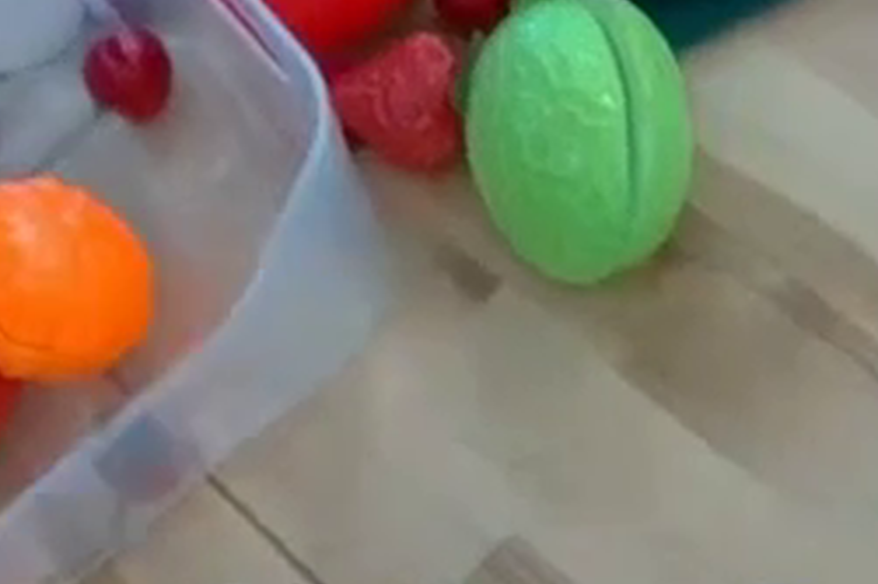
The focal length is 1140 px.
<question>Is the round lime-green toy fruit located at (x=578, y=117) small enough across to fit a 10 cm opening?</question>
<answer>Yes</answer>
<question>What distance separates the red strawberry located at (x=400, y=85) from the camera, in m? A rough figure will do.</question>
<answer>Approx. 0.28 m</answer>
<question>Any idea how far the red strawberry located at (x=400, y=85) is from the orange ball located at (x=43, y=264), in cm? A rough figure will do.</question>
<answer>Approx. 9 cm</answer>
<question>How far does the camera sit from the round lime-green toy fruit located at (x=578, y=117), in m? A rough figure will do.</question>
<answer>Approx. 0.24 m</answer>
